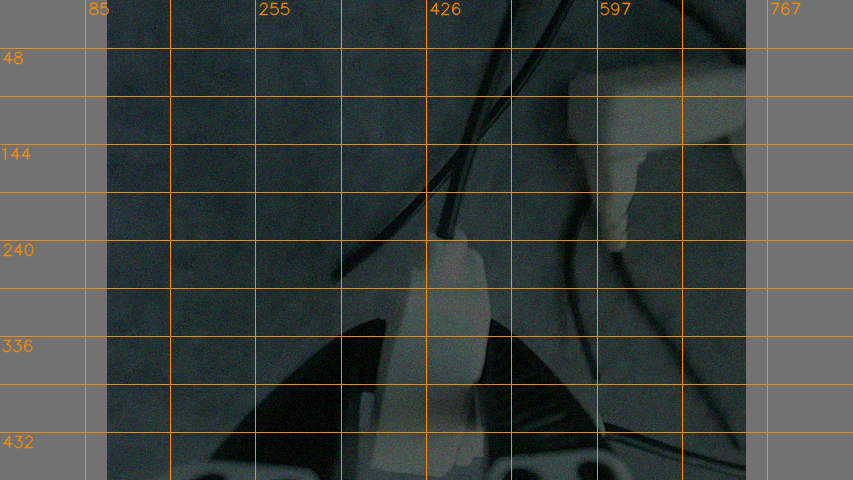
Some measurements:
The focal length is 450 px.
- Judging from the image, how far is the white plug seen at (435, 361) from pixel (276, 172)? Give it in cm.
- 8.2 cm
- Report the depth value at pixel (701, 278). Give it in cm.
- 19.7 cm
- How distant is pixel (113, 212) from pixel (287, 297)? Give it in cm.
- 5.8 cm
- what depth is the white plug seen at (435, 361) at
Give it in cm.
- 10.4 cm
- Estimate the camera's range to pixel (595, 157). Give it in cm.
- 15.1 cm
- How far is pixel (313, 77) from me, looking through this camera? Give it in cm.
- 14.1 cm
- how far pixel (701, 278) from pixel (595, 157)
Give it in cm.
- 8.9 cm
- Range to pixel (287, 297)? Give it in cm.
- 15.5 cm
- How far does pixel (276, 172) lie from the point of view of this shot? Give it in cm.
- 14.5 cm
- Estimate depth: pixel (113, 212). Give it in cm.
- 13.7 cm
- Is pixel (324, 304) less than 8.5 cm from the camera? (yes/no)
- no
